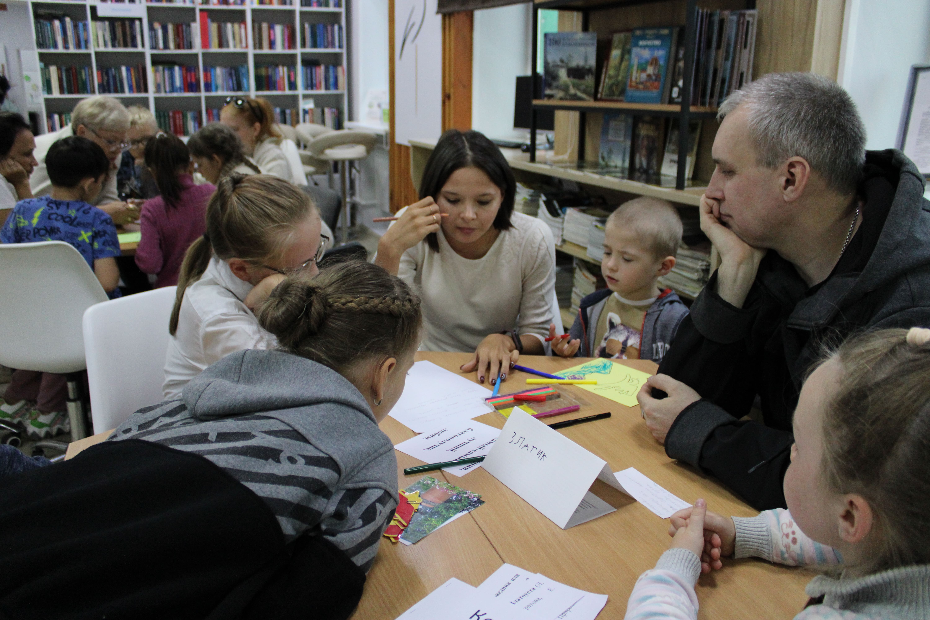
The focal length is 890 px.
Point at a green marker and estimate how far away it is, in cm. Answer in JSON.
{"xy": [442, 465], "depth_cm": 144.0}
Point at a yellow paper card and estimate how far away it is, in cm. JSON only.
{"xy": [609, 379], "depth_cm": 180.3}
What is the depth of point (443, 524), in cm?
131.1
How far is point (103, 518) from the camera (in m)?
1.066
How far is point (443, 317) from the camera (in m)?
2.234
